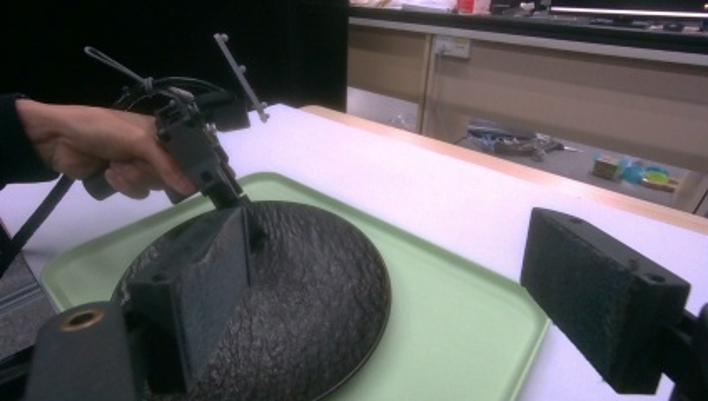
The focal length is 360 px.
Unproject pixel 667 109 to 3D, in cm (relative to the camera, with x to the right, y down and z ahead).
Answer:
(71.0, -20.5, 81.5)

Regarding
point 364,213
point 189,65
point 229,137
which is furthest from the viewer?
point 189,65

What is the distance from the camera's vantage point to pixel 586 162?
1.033m

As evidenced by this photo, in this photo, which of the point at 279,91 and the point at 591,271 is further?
the point at 279,91

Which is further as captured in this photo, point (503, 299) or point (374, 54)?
point (374, 54)

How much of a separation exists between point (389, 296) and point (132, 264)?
0.761ft

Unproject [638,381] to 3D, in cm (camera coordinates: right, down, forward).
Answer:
(5.6, 3.6, 7.1)

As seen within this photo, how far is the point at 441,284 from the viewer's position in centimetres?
32.6

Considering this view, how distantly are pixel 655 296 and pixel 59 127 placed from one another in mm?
361

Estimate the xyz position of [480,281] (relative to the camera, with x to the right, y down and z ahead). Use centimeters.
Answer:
(11.5, 7.4, 32.9)

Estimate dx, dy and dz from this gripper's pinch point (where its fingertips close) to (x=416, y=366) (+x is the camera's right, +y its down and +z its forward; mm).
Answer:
(36, 111, 143)

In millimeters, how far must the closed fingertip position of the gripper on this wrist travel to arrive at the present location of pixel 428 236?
294

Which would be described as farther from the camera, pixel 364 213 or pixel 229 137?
pixel 229 137

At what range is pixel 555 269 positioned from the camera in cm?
8.8

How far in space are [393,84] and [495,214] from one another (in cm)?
85.1

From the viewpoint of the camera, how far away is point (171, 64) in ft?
2.353

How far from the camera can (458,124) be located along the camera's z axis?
1.122 m

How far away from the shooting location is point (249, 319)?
0.924 feet

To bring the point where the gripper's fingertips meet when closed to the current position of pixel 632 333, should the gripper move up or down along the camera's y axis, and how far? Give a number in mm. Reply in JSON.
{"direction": "down", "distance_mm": 19}

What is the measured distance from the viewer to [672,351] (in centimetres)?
6.6

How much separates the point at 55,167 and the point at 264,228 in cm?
17.9

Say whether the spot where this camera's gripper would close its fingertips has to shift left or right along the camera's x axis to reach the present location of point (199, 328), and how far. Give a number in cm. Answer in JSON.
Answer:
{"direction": "left", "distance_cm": 3.8}

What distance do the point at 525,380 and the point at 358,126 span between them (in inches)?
23.82

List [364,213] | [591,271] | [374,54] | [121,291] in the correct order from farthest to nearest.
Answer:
[374,54]
[364,213]
[121,291]
[591,271]

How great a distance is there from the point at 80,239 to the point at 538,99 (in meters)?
1.019

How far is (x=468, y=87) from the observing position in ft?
3.463

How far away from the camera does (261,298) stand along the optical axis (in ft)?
0.985
